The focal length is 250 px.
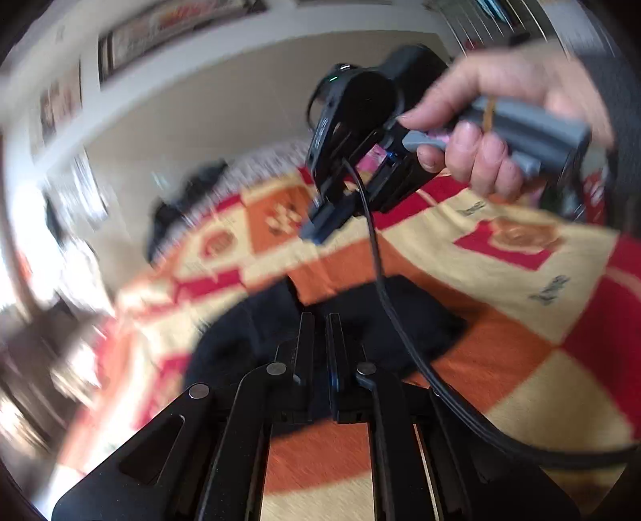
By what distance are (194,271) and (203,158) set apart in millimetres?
871

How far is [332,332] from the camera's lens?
0.102 meters

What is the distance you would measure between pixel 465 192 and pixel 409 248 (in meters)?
0.208

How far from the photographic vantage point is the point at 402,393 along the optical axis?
66 millimetres

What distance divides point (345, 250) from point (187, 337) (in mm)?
307

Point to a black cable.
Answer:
(376, 257)

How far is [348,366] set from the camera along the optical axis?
0.270ft

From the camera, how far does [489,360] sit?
150 millimetres

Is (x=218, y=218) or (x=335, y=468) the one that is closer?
(x=335, y=468)

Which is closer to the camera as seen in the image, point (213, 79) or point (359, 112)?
point (359, 112)

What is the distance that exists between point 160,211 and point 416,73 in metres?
1.211

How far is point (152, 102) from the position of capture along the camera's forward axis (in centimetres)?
104.8

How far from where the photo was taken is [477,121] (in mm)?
108

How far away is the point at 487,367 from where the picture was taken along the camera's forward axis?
5.76 inches

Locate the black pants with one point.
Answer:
(256, 333)

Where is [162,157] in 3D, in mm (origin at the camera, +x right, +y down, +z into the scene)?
(-948, -624, 1176)

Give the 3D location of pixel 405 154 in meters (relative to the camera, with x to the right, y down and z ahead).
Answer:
(0.063, -0.079, 0.165)

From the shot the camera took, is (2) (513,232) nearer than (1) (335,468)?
No

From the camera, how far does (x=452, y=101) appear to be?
0.364ft
